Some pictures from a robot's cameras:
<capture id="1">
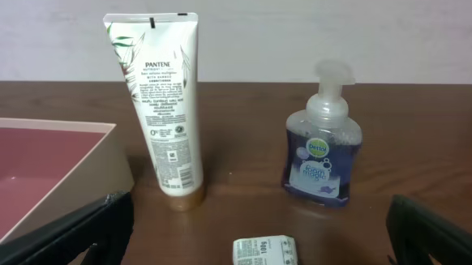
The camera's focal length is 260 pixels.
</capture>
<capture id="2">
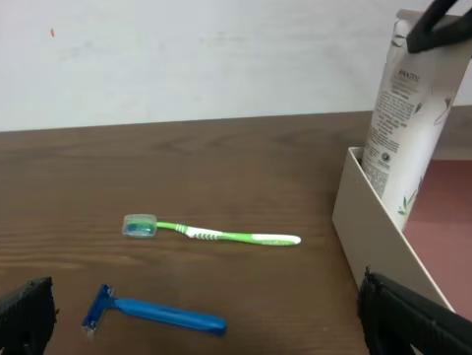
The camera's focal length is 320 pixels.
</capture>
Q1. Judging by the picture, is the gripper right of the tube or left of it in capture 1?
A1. right

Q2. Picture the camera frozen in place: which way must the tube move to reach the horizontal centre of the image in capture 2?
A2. left

